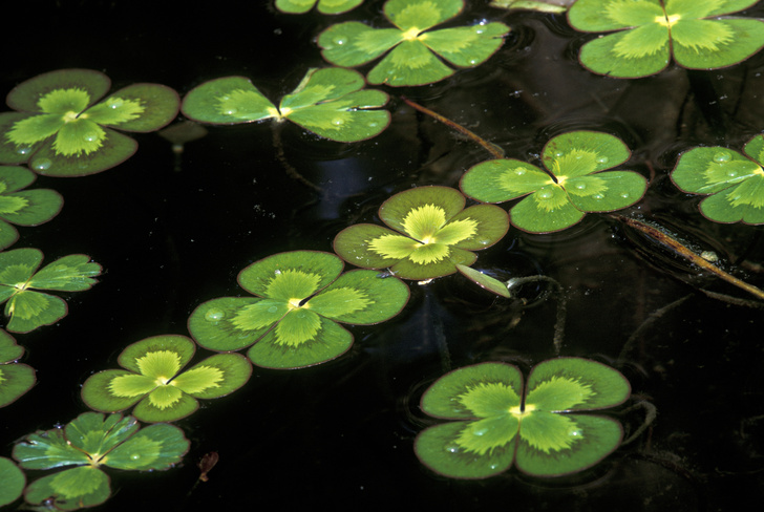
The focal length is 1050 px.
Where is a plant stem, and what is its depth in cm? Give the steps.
Position in the image: (458, 128)
Edges: (401, 97), (503, 154)
Size in pixels = √((503 − 401)² + (154 − 97)²) = 117 px
Physical size ≈ 3.5 cm
Depth = focal length × physical size ÷ size in pixels = 1050 × 3.5 ÷ 117 = 31.4 cm
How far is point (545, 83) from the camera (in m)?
0.337
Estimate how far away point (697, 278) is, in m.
0.274
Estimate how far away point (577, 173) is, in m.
0.301
